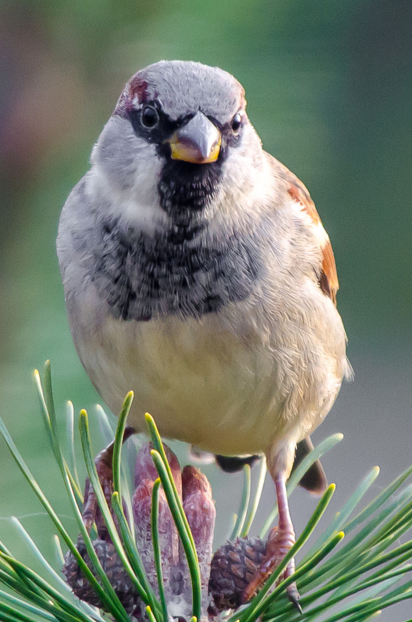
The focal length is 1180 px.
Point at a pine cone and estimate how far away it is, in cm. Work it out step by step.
Pixel: (109, 570)
Endpoints: (68, 551), (139, 607)
Span in pixels = sqrt((139 - 68)^2 + (607 - 551)^2) = 90 px
True span ≈ 1.7 cm
Depth = focal length * true span / span in pixels = 1180 * 1.7 / 90 = 22.3 cm
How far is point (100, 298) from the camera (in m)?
0.274
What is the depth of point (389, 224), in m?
0.338
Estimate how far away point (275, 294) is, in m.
0.280
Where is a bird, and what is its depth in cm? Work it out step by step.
Pixel: (202, 280)
Endpoints: (139, 71), (295, 601)
Span in pixels = sqrt((295 - 139)^2 + (601 - 71)^2) = 552 px
True span ≈ 12.9 cm
Depth = focal length * true span / span in pixels = 1180 * 12.9 / 552 = 27.6 cm
